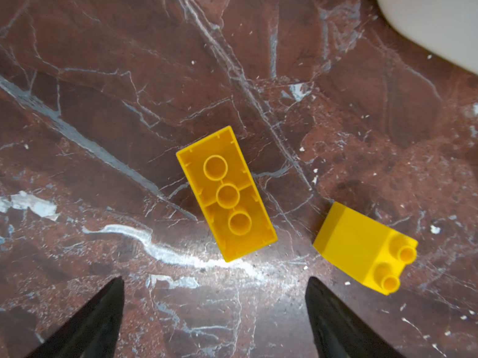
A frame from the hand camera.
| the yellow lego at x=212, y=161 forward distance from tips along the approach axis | 4.0 cm. |
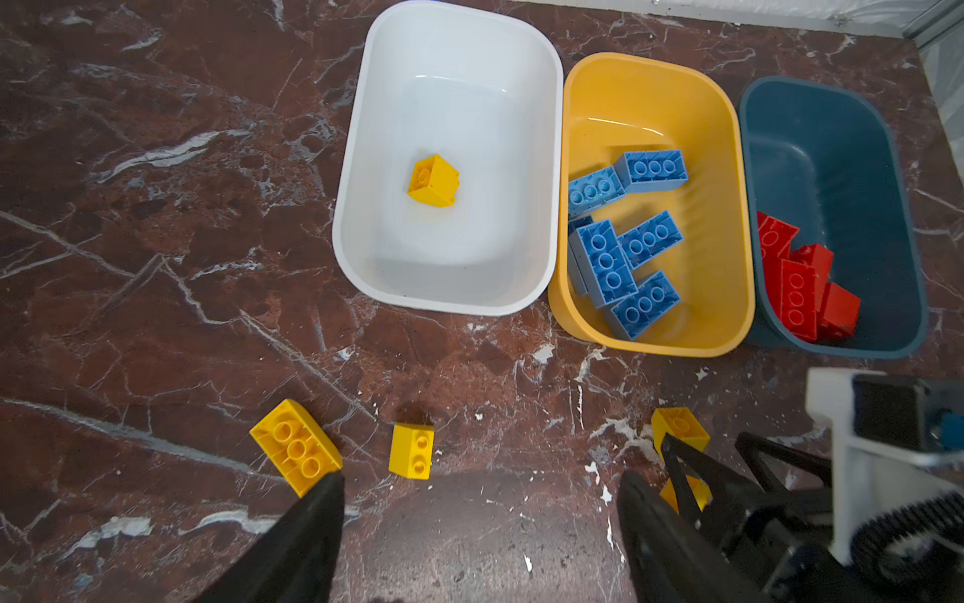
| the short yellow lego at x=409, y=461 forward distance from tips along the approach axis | 11.3 cm. |
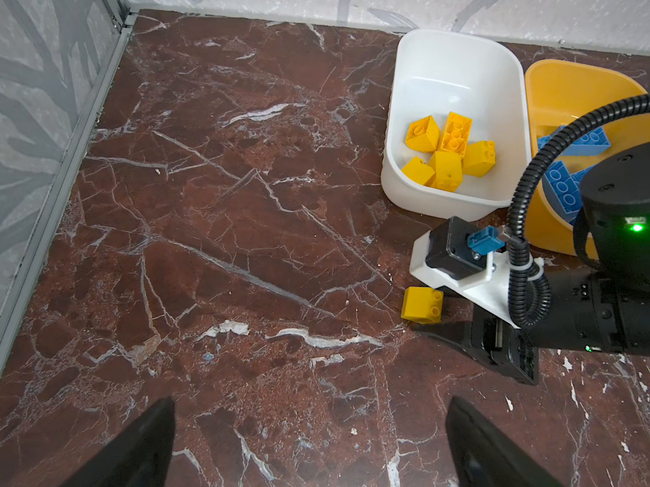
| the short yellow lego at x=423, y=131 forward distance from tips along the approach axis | 34.3 cm. |
